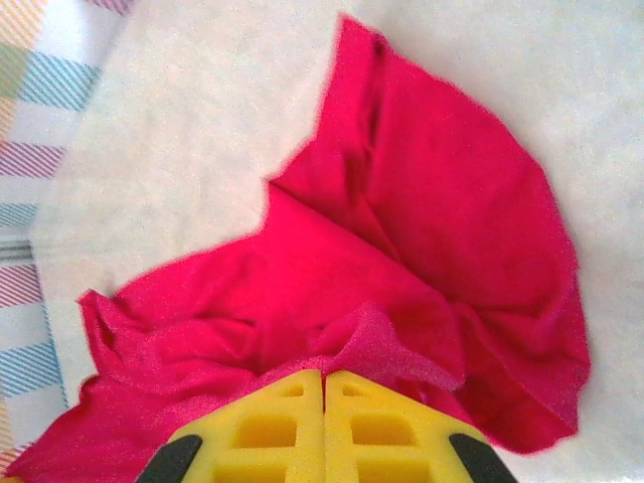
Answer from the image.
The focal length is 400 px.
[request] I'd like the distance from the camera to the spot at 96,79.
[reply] Roughly 0.534 metres from the viewpoint.
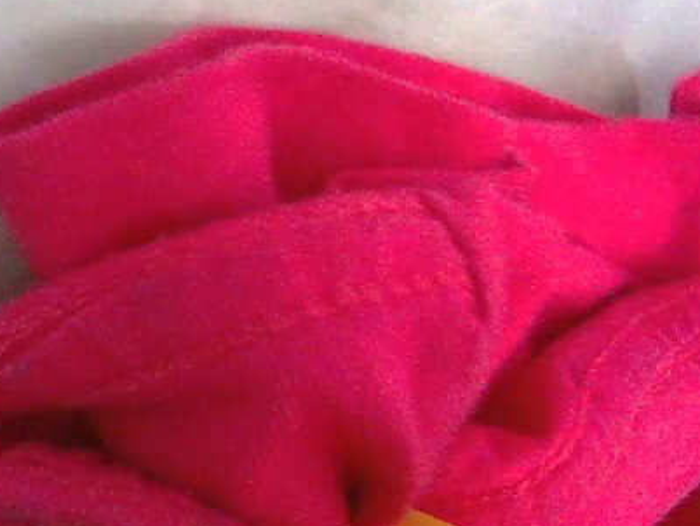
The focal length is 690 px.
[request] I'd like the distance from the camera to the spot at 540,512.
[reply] Roughly 0.084 metres from the viewpoint.
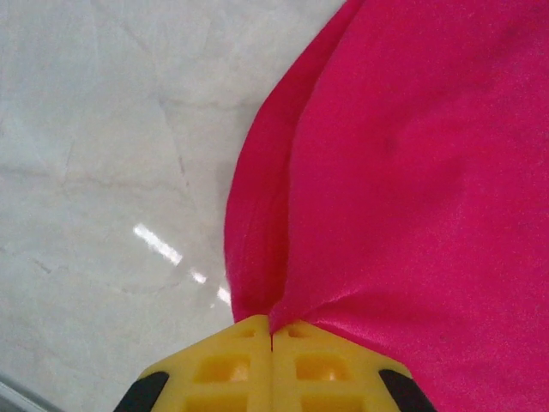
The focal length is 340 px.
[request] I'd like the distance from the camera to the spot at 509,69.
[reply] Roughly 0.172 metres from the viewpoint.
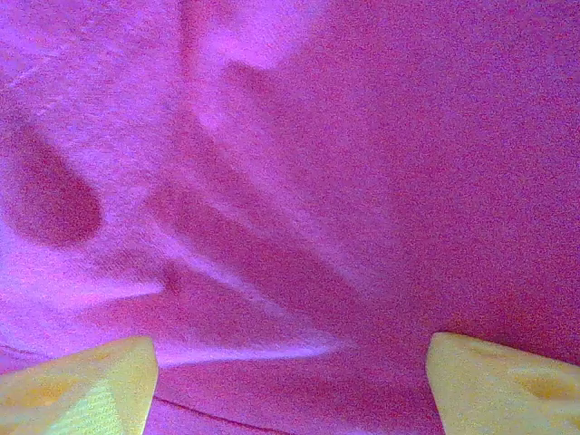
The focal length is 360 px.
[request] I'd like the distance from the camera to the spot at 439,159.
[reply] Roughly 0.075 metres from the viewpoint.
